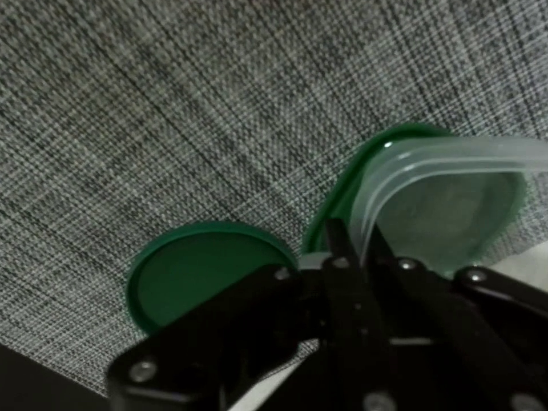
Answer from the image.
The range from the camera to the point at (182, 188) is 7.0 inches.
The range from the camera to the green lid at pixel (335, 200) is 7.4 inches.
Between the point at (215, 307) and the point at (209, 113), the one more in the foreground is the point at (215, 307).
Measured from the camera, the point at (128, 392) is 3.1 inches away.
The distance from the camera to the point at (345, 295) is 4.1 inches.
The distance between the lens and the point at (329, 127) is 6.7 inches.
